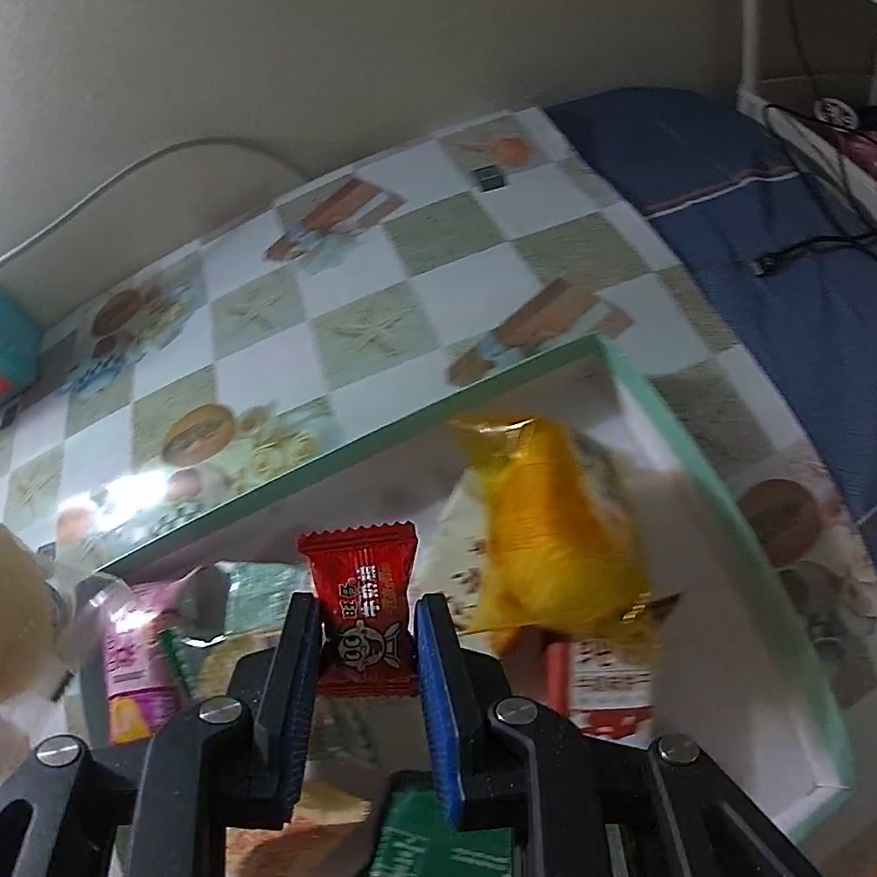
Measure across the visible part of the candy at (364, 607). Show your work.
Actual size: about 4.0 cm
Opposite edges: (355, 527), (376, 697)
Size in the image = sqrt((376 - 355)^2 + (697 - 527)^2) = 171 px
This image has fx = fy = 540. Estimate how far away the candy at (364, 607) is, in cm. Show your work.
Distance from the camera = focal length * actual size / size in the image = 540 * 4.0 / 171 = 12.6 cm
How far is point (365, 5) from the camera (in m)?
0.279
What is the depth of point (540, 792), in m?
0.060
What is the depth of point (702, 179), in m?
0.283
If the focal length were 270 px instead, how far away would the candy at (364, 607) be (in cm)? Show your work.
Distance from the camera = focal length * actual size / size in the image = 270 * 4.0 / 171 = 6.3 cm
